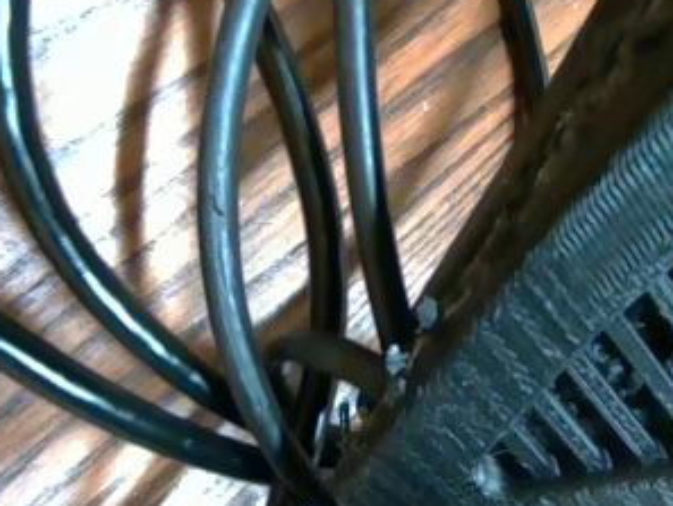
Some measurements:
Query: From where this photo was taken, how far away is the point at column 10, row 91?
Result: Looks like 9.6 cm.
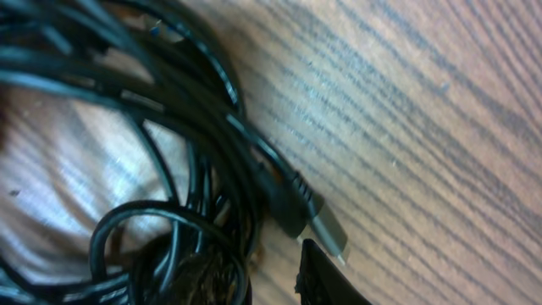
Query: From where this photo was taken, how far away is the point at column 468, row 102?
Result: Looks like 11.4 cm.
